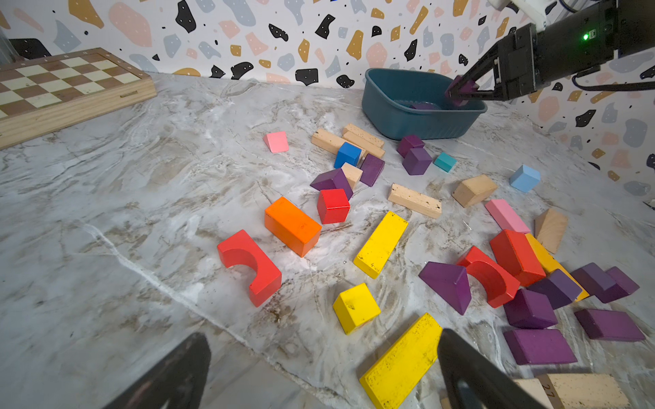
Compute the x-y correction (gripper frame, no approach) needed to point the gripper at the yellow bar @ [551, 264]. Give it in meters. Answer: The sideways and vertical offset from the gripper's axis to the yellow bar @ [551, 264] is 0.291 m to the right and 0.102 m down.
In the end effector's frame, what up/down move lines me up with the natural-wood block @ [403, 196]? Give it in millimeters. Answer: The gripper's vertical error to the natural-wood block @ [403, 196], expressed in its own frame, is 40 mm down.
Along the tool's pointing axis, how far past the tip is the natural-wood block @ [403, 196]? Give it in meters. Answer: Projected onto the approach axis, the distance from the fingertips to the natural-wood block @ [403, 196] comes to 0.232 m.
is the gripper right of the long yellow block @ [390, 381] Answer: no
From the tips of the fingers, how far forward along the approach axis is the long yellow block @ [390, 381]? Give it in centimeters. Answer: The fingertips would come level with the long yellow block @ [390, 381] after a forward move of 4.1 cm.
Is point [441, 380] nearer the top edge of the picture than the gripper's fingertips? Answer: No.
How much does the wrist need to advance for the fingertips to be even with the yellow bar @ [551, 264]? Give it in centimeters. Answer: Depth-wise, along the approach, the yellow bar @ [551, 264] lies in front of the fingers by 17.0 cm.
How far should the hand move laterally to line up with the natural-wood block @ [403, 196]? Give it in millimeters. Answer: Compared with the fingertips, the natural-wood block @ [403, 196] sits off to the side by 112 mm to the right.
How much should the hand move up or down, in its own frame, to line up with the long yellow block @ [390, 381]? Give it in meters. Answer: In the gripper's frame, the vertical correction needed to align with the long yellow block @ [390, 381] is 0.102 m down.
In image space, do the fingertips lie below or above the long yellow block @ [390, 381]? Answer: In the shot, the fingertips are above the long yellow block @ [390, 381].
